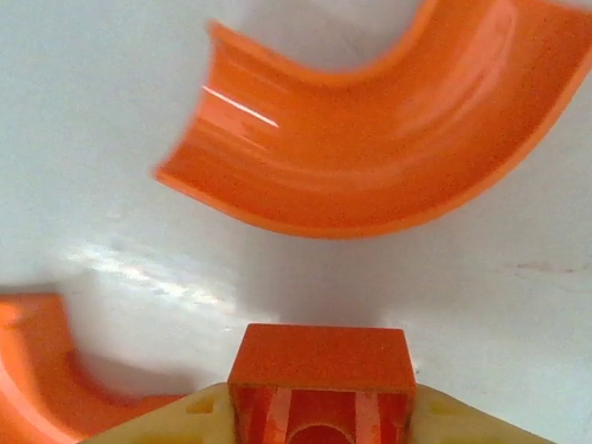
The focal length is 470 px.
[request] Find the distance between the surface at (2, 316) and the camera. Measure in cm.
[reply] About 11.2 centimetres
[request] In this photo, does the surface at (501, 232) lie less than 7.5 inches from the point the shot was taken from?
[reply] Yes
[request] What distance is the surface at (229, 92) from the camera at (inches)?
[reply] About 3.8 inches
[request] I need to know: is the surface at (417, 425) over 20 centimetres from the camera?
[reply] No
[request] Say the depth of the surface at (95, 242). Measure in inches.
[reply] About 4.6 inches
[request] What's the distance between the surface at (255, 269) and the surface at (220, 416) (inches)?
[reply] About 1.7 inches
